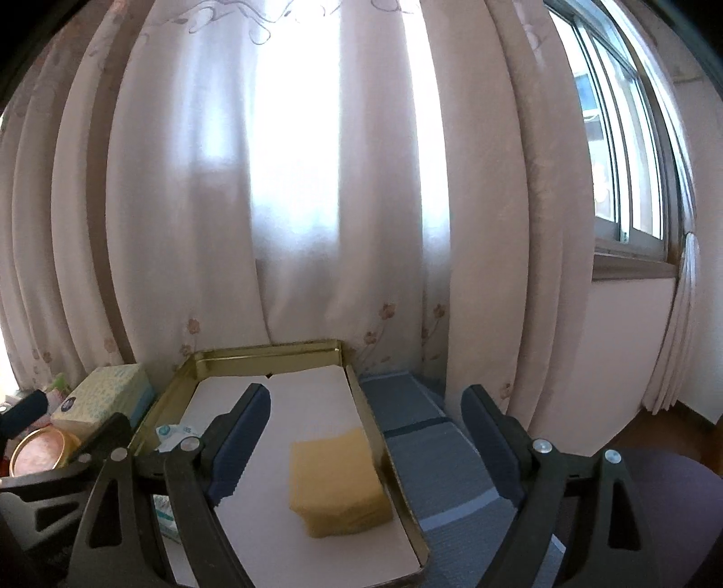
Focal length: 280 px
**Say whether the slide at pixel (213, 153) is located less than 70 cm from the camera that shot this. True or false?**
I can't see the slide here.

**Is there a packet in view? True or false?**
true

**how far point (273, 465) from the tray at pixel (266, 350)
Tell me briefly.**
Approximately 15.8 cm.

